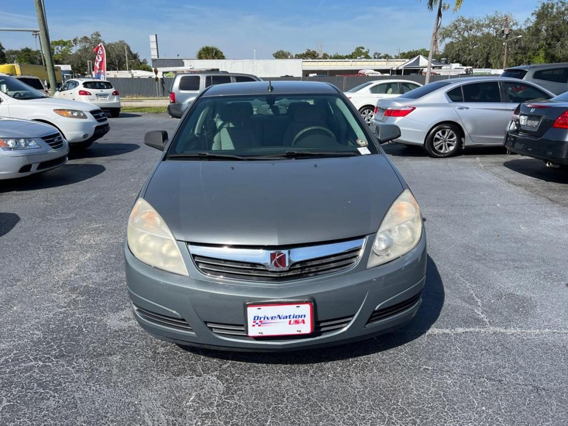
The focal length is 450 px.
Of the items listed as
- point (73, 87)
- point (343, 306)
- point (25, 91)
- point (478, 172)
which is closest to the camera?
point (343, 306)

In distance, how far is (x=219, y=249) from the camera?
2.29m

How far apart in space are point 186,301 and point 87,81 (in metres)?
19.0

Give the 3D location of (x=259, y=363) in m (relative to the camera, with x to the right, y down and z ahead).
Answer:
(-0.14, 0.88, 2.62)

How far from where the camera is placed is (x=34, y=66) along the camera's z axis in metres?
35.9

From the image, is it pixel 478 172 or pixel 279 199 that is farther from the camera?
pixel 478 172

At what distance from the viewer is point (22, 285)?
366 centimetres

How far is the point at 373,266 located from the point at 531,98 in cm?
835

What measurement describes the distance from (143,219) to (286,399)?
1.26 m

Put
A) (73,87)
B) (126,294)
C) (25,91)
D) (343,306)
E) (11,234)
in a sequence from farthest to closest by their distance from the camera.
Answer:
1. (73,87)
2. (25,91)
3. (11,234)
4. (126,294)
5. (343,306)

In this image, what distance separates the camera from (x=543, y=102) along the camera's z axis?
6.63m

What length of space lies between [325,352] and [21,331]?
201cm

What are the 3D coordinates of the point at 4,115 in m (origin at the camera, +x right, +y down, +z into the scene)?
(-5.52, -1.93, 8.91)

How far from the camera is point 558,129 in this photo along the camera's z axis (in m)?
6.17

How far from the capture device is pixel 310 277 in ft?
7.41

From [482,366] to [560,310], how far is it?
103 centimetres

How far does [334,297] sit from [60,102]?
29.8 feet

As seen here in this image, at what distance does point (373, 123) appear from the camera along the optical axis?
10.0 metres

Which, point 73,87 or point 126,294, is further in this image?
point 73,87

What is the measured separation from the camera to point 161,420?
220 centimetres

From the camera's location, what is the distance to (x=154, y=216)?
2543 mm

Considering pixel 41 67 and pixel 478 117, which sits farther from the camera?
pixel 41 67

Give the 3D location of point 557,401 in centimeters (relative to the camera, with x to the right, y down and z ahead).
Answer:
(139, 96, 226)
